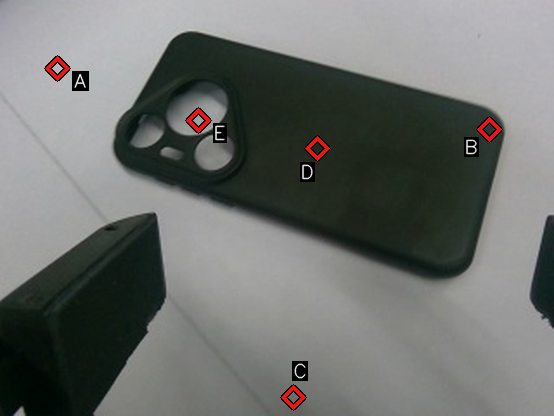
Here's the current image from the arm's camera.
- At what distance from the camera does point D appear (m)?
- 0.163 m
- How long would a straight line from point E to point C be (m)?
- 0.131 m
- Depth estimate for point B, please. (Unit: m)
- 0.153 m
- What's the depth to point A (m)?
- 0.213 m
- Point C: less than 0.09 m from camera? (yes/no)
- no
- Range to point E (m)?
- 0.188 m
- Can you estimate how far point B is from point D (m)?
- 0.074 m
